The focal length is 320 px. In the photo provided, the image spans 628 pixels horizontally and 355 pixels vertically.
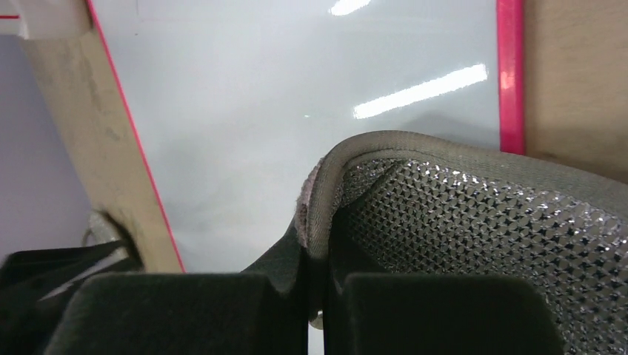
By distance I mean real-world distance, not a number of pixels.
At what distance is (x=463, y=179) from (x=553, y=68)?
36 millimetres

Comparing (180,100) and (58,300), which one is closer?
(180,100)

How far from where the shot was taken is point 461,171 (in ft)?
0.318

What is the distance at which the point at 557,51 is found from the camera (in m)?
0.080

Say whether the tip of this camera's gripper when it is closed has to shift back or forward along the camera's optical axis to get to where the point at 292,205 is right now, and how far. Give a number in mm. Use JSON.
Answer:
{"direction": "forward", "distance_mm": 26}

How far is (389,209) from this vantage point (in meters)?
0.115

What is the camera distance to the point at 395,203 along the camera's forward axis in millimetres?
113

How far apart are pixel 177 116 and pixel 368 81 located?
6.43 inches

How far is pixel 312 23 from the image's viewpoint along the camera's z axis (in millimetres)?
125

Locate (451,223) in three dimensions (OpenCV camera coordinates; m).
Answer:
(0.043, 0.014, 0.104)

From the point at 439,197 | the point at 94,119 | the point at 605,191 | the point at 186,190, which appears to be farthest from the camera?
the point at 94,119

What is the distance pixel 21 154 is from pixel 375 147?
0.665 metres

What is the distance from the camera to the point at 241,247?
0.231m

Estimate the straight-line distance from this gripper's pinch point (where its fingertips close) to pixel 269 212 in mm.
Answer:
52

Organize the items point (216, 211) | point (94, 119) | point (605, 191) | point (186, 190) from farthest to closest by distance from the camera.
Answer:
1. point (94, 119)
2. point (186, 190)
3. point (216, 211)
4. point (605, 191)

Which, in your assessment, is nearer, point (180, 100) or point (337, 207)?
point (337, 207)

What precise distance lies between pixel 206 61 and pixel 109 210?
1.372ft

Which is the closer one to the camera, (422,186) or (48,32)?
(422,186)

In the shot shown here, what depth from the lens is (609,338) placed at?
9.0 centimetres

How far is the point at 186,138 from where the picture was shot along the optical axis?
231 millimetres

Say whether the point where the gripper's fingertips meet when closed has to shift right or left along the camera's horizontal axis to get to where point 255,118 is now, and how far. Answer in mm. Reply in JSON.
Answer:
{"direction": "left", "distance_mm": 32}

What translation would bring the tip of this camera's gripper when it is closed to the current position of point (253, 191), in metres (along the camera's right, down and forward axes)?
(-0.038, -0.020, 0.047)

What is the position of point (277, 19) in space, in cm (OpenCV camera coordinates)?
(-1.8, -6.9, 13.6)

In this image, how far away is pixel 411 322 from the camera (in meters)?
0.030

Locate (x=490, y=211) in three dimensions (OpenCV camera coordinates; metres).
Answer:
(0.051, 0.009, 0.095)

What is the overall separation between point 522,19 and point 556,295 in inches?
3.07

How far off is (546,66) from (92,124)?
0.452m
